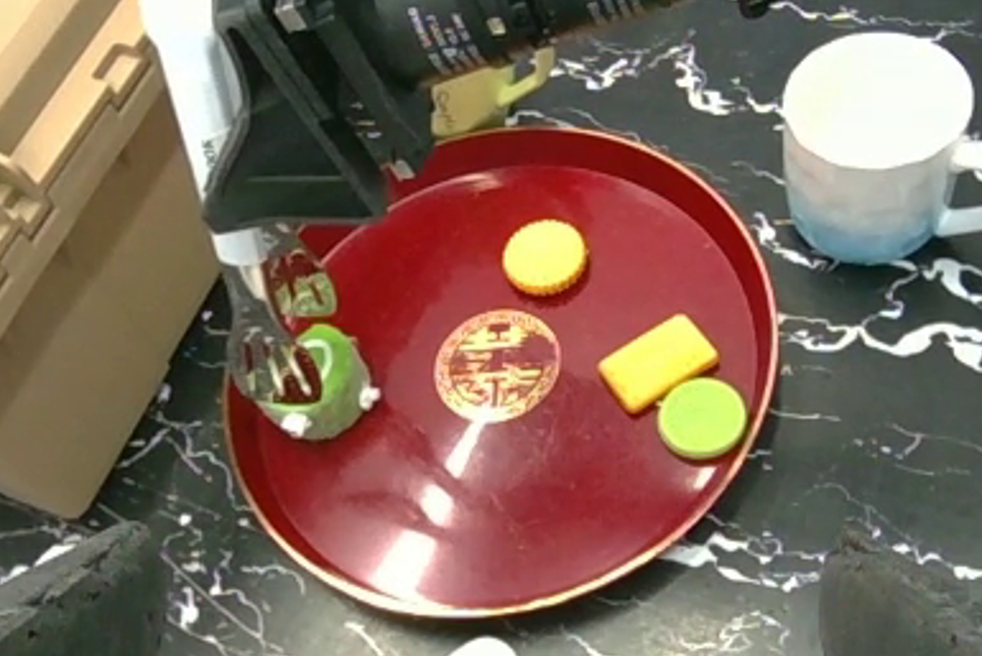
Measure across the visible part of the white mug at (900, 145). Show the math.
Real size ≈ 10.8 cm
Endpoints: (864, 33), (930, 237)
Apparent size = sqrt((930 - 864)^2 + (237 - 33)^2) = 214 px
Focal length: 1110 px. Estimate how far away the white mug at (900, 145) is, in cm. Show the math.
Depth = focal length * real size / apparent size = 1110 * 10.8 / 214 = 56.0 cm
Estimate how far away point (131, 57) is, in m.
0.533
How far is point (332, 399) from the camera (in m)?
0.588
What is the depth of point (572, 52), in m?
0.717
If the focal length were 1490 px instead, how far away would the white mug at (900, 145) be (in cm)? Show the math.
Depth = focal length * real size / apparent size = 1490 * 10.8 / 214 = 75.2 cm
